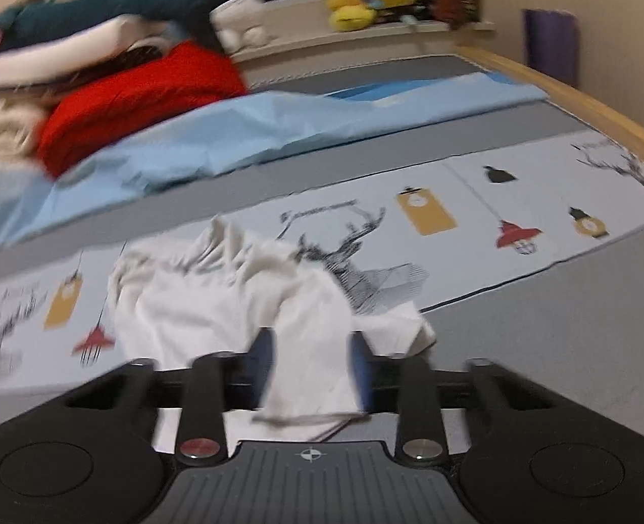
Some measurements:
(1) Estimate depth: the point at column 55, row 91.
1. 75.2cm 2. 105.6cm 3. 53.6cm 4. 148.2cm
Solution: 1
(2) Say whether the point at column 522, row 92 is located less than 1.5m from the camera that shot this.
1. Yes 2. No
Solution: 1
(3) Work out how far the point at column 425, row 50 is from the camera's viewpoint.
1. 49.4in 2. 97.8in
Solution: 1
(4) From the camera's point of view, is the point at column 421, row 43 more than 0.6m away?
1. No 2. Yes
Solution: 2
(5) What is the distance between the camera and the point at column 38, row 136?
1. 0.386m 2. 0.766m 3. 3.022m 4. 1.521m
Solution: 2
